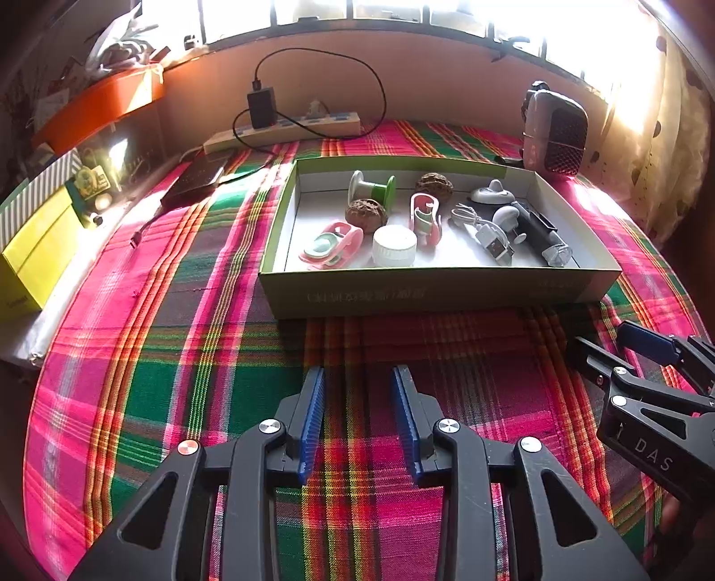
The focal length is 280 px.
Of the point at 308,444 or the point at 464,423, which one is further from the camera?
the point at 464,423

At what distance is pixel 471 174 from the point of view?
225mm

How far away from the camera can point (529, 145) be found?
10.68 inches

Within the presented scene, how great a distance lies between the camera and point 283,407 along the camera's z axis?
89mm

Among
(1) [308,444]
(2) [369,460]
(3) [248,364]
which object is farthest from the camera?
(3) [248,364]

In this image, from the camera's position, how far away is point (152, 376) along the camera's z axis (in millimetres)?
125

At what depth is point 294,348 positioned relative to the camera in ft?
0.456

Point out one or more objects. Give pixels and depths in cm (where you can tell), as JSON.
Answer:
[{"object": "white cap", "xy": [394, 246], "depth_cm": 15.7}, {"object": "USB cable", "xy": [485, 230]}, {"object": "shallow cardboard box", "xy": [429, 293], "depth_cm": 13.6}, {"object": "dark bike light", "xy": [543, 235], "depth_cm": 17.2}, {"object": "power strip", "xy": [286, 130], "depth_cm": 34.7}, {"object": "small heater", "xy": [557, 130], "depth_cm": 23.1}]

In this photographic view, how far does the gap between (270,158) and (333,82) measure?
23.3cm

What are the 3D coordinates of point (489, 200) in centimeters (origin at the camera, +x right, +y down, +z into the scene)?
(11.1, -8.7, 20.3)

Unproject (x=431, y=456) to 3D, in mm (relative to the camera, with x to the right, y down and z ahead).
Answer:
(21, 44, 69)

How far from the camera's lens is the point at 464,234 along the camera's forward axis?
197mm

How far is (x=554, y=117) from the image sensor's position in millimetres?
220

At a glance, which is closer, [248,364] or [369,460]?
[369,460]

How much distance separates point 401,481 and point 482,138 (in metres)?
0.529

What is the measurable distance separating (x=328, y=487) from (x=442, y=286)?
10.7cm

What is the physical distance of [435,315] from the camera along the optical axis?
150 mm

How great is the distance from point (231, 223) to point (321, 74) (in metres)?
0.380
